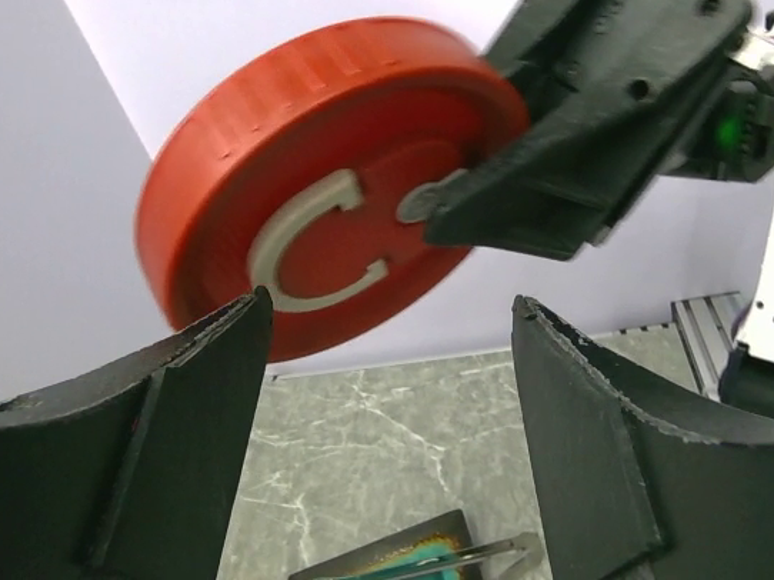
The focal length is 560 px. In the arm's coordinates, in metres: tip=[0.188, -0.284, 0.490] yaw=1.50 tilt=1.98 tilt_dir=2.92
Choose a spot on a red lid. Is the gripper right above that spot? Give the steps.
Red lid: at (276, 190)
Spot straight below the gripper: (390, 307)
Error right in the picture ≈ -0.010 m
Error up in the picture ≈ -0.010 m, after correcting for the viewing angle (in raw pixels, the point is above the landing spot)
Picture right, in the arm's axes = (cos(yaw), sin(yaw)) = (cos(1.50), sin(1.50)) = (0.071, 0.997)
Picture up, in the arm's axes = (-sin(yaw), cos(yaw)) = (-0.997, 0.071)
Move = error right · picture right + error up · picture up = -0.010 · (0.071, 0.997) + (-0.010) · (-0.997, 0.071) = (0.009, -0.011) m
Target = tip + move = (0.188, -0.284) + (0.009, -0.011) = (0.197, -0.295) m
Distance to move = √(0.009² + (-0.011)²) = 0.014 m
Lined up (within 0.02 m)? 0.014 < 0.02, so yes
